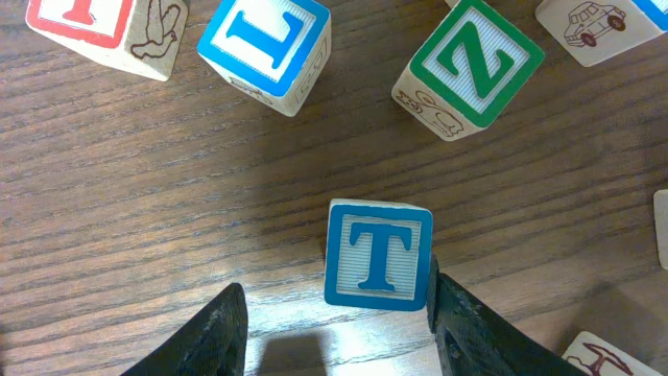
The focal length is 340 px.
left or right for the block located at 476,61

right

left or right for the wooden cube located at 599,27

right

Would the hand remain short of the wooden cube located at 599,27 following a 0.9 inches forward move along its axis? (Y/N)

Y

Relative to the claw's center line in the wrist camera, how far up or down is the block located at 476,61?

2.5 inches up

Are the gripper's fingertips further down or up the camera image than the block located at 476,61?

down

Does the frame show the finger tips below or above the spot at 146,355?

above

